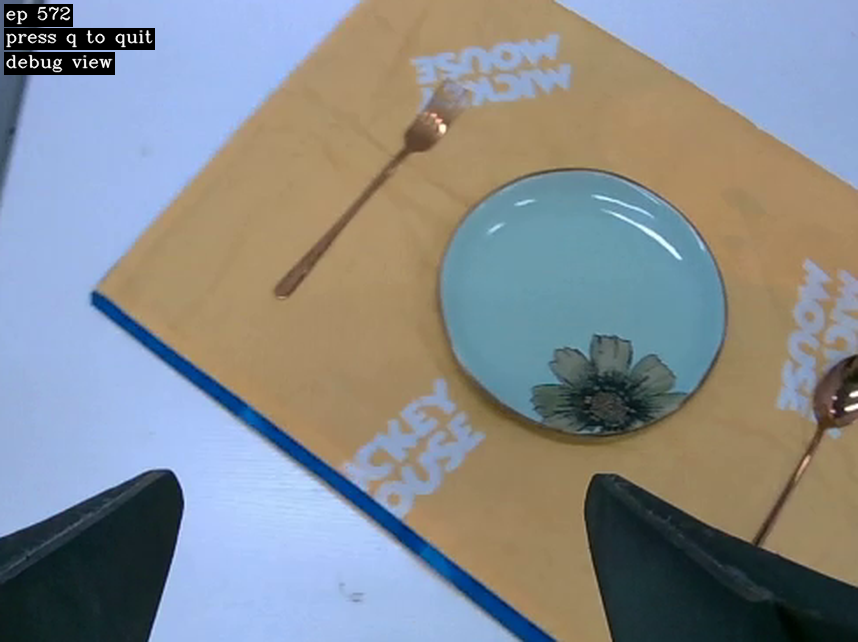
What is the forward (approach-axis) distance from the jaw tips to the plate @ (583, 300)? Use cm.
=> Approximately 28.3 cm
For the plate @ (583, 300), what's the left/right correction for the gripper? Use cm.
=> Right 12.7 cm
